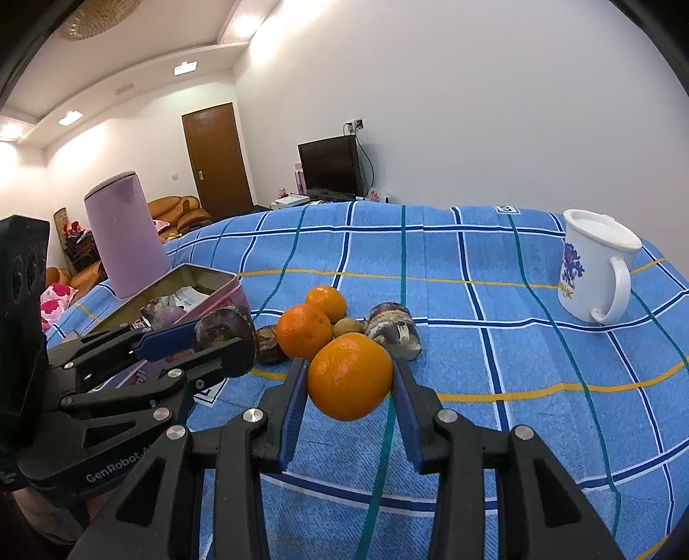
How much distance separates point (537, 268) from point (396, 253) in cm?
18.8

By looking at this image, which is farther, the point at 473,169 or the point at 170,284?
the point at 473,169

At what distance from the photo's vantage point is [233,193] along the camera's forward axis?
12.645 ft

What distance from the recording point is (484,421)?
14.2 centimetres

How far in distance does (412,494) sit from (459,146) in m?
1.408

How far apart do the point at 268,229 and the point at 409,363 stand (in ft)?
1.023

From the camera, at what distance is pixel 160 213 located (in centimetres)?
290.6

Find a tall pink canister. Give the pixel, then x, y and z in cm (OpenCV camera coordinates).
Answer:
[125, 241], at (-38.3, -9.5, 32.8)

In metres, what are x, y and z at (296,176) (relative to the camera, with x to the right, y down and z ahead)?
(-0.497, -1.176, 2.363)

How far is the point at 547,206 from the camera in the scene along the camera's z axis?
857 millimetres

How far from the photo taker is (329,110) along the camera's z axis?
5.630 ft

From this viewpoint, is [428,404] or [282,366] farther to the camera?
[282,366]

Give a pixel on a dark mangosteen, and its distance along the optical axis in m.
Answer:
[269, 343], 0.213 m

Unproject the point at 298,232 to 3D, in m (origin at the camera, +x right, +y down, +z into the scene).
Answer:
(-0.074, -0.096, 0.383)

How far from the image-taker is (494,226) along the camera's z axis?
29.5 centimetres

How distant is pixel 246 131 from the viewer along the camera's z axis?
328.6cm

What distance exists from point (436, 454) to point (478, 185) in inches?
53.56

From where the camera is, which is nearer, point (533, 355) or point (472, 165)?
point (533, 355)

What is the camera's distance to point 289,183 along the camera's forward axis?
2.806m
